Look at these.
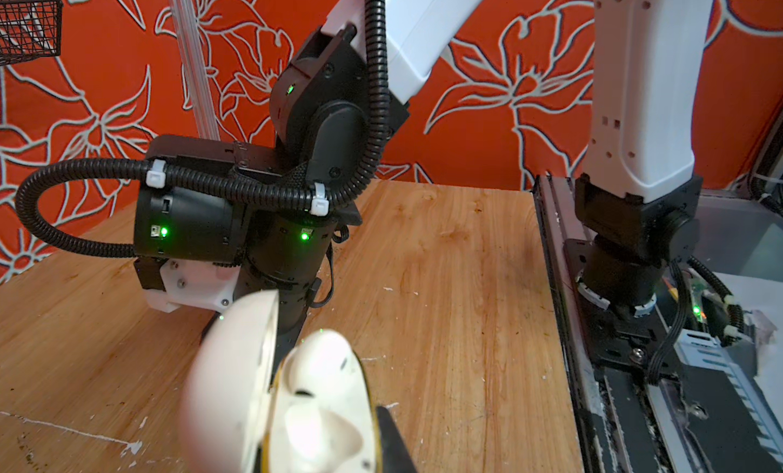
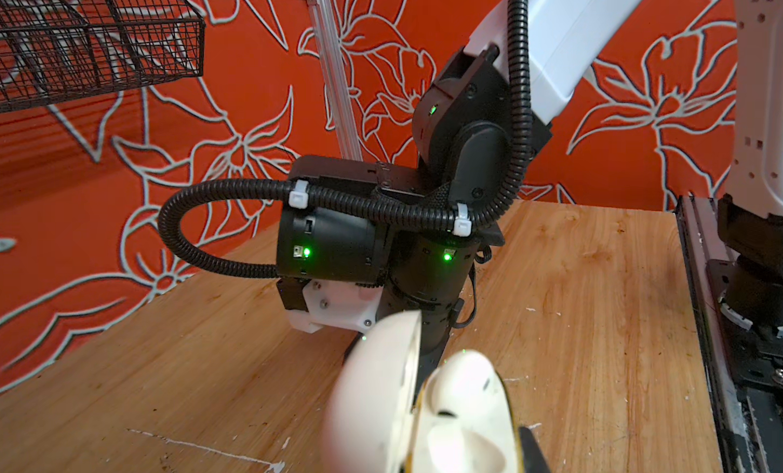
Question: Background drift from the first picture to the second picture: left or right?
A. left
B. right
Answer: B.

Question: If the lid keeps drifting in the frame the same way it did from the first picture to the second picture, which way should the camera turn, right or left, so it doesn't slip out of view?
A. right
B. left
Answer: A.

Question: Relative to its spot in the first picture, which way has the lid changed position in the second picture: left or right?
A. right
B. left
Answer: A.

